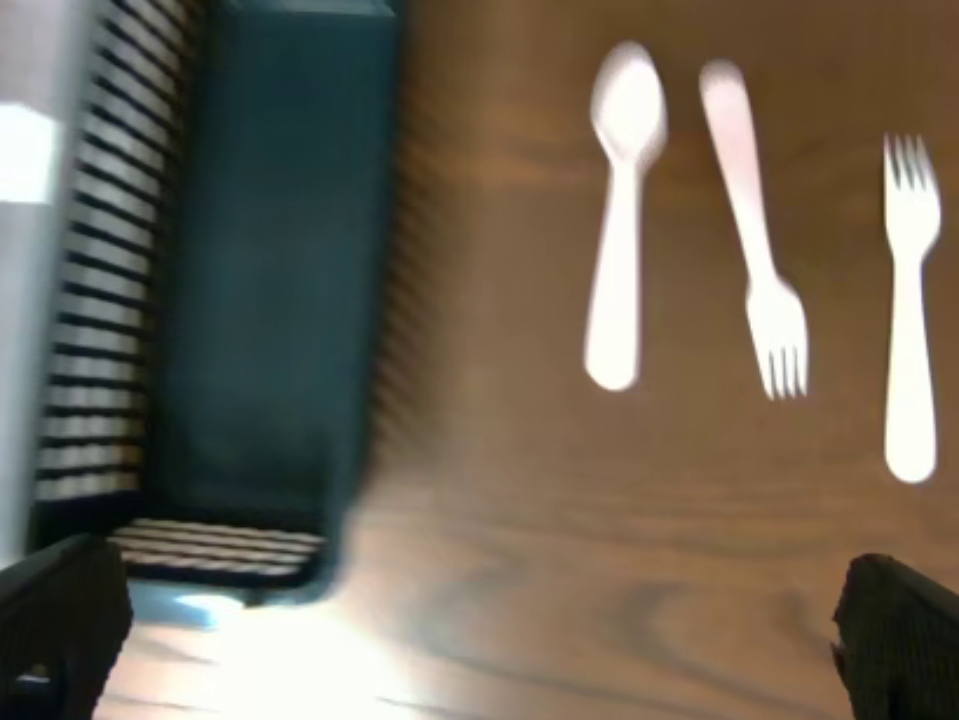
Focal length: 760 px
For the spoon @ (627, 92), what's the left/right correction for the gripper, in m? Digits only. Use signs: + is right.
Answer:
+0.073
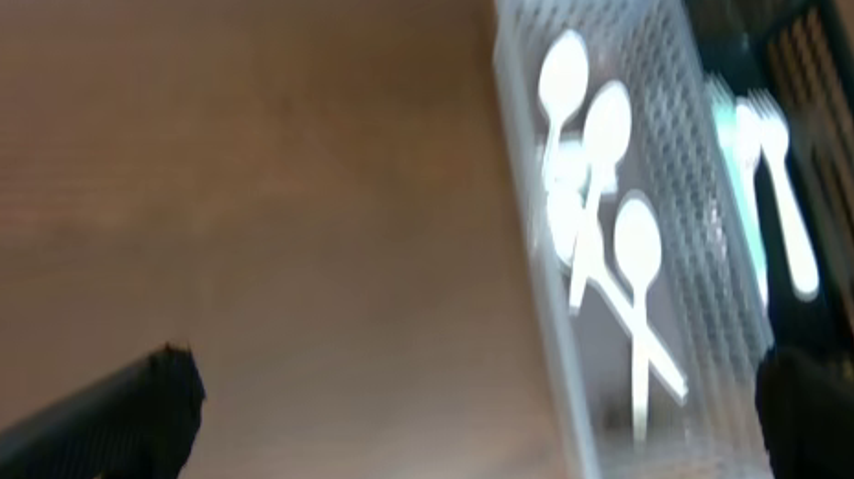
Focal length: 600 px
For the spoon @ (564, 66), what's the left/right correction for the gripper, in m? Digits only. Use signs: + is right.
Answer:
+0.073
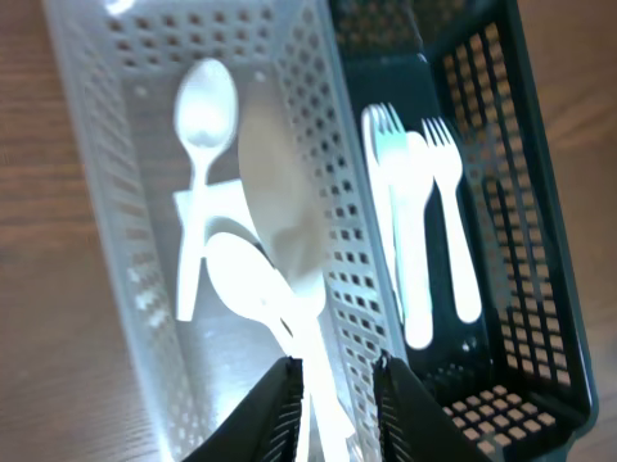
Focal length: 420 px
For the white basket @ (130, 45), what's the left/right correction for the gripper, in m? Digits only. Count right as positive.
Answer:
-0.113
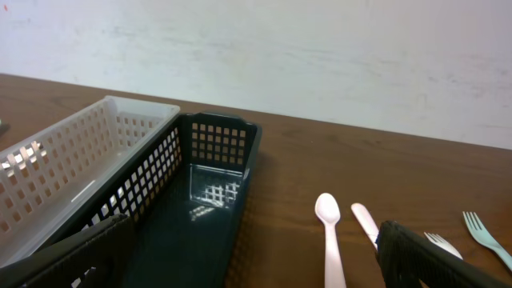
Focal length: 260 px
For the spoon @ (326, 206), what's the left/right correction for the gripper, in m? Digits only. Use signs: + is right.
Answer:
+0.097
